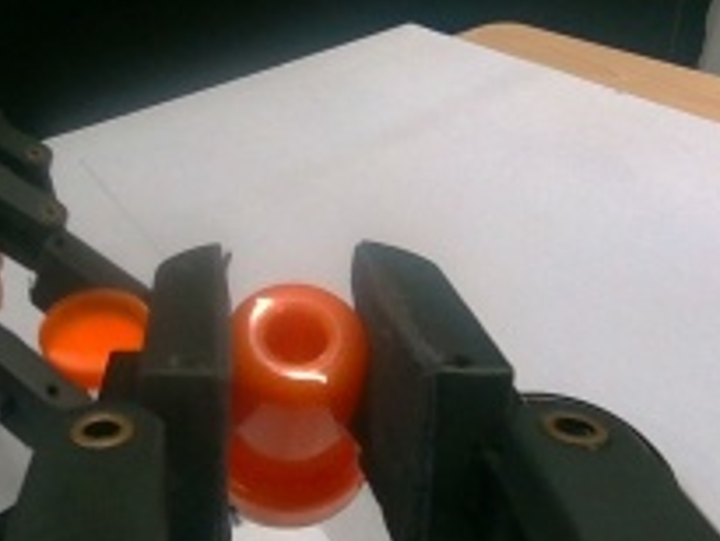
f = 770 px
distance camera the cap seen at (86,331)
A. 17 cm
B. 45 cm
C. 74 cm
D. 28 cm
Answer:
A
Along the viewing direction, how far away is the spot at pixel (149,145)?
A. 89 cm
B. 25 cm
C. 47 cm
D. 168 cm
Answer:
C
Next: the spot at pixel (577,142) or the spot at pixel (261,75), which is closer to the camera?
A. the spot at pixel (577,142)
B. the spot at pixel (261,75)
Answer:
A
